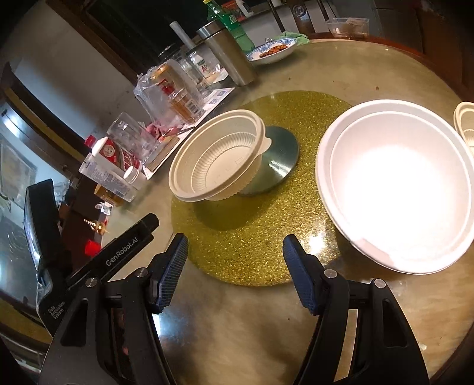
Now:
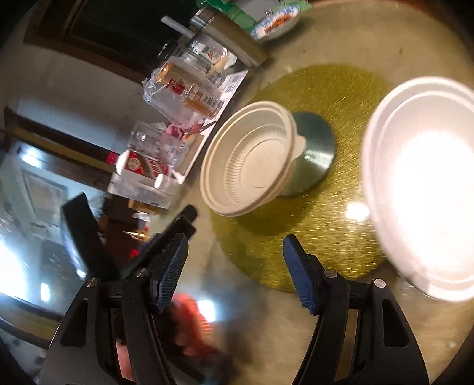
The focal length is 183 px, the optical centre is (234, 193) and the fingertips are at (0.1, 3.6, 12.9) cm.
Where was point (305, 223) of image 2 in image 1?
[262, 219]
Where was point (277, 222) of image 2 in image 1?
[234, 218]
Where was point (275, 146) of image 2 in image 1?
[243, 151]
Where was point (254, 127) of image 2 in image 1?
[229, 132]
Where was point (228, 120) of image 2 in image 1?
[207, 122]
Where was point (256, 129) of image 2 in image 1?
[229, 135]
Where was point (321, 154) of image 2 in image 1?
[285, 161]
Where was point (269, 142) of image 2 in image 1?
[238, 147]
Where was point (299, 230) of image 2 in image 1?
[256, 226]
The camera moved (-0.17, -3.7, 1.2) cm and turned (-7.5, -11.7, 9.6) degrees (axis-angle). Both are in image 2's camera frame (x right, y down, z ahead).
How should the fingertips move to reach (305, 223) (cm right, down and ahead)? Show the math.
Same point in image 1: (262, 219)
Lens distortion: small
Corrected for the turn = (262, 219) rotated by (7.5, 11.7, -9.6) degrees = (304, 187)
Disparity in y = 187 - 223 = -36 px
Pixels from centre = 187 - 193 = -6 px
Depth = (focal length × move down - pixels from centre × move ahead) / disparity = (183 × (-3.7) - (-6) × 1.2) / (-36) = (-677.1 - (-7.2)) / (-36) = -669.9 / (-36) = 18.6 cm
Right of the camera ≈ 7.7 cm
Down from the camera ≈ 3.2 cm
From the fingertips = (right, down, depth) - fingertips = (7.7, 3.2, 18.6) - (0.1, 3.6, 12.9) = (7.6, -0.4, 5.7) cm
Between the fingers? no
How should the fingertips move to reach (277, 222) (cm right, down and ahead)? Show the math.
Same point in image 1: (234, 218)
Lens distortion: small
Corrected for the turn = (234, 218) rotated by (7.5, 11.7, -9.6) degrees = (274, 191)
Disparity in y = 191 - 222 = -31 px
Pixels from centre = 191 - 193 = -2 px
Depth = (focal length × move down - pixels from centre × move ahead) / disparity = (183 × (-3.7) - (-2) × 1.2) / (-31) = (-677.1 - (-2.4)) / (-31) = -674.7 / (-31) = 21.8 cm
Right of the camera = (x - centre x) × depth / focal length = (277 - 234) × 21.8 / 183 = 5.1 cm
Down from the camera = (y - centre y) × depth / focal length = (222 - 193) × 21.8 / 183 = 3.5 cm
From the fingertips = (right, down, depth) - fingertips = (5.1, 3.5, 21.8) - (0.1, 3.6, 12.9) = (5.0, -0.1, 8.9) cm
Between the fingers? no
